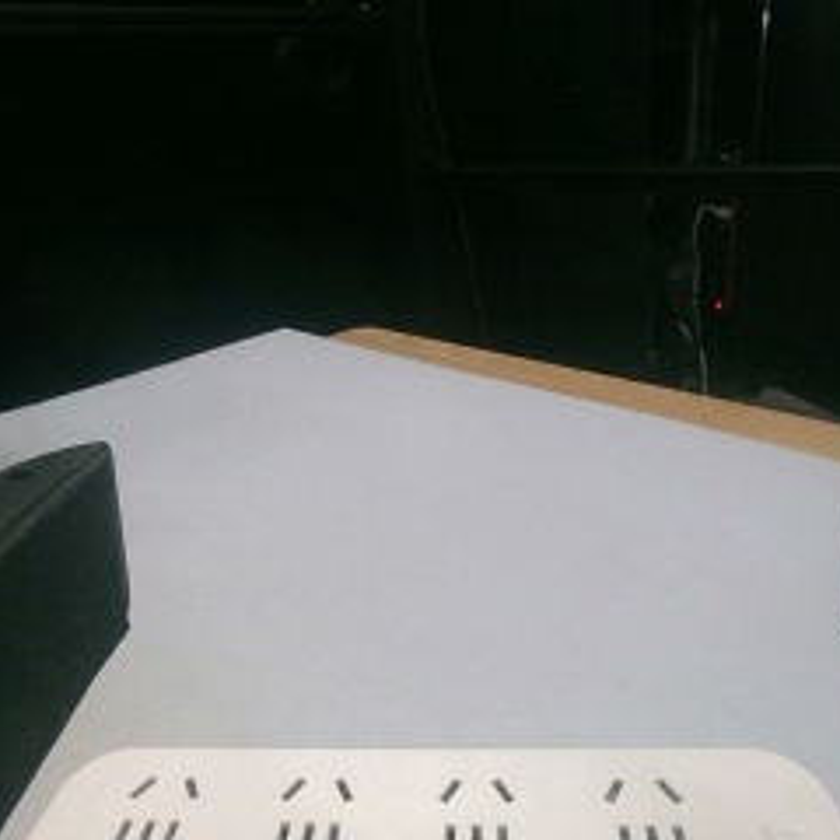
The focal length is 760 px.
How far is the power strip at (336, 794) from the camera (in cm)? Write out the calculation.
True size ≈ 20.2 cm
Edges: (61, 794), (824, 794)
Apparent size = 824 - 61 = 763 px
Distance from the camera = focal length × true size / apparent size = 760 × 20.2 / 763 = 20.1 cm
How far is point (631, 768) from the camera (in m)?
0.202
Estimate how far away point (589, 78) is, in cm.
147.1
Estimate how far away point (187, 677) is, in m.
0.295
